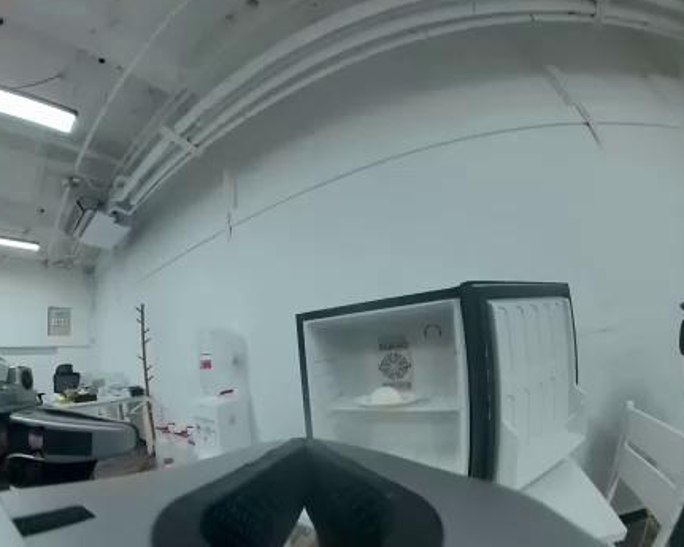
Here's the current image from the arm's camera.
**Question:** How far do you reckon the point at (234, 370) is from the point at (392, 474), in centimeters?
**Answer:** About 161cm

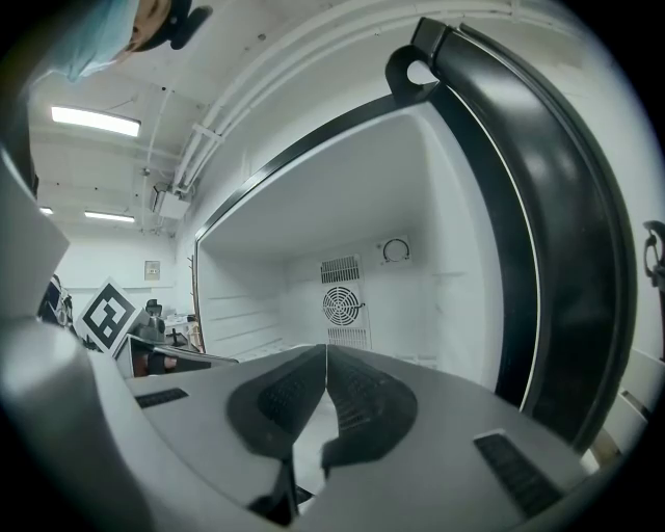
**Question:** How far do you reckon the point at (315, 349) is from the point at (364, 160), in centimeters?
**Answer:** About 15cm

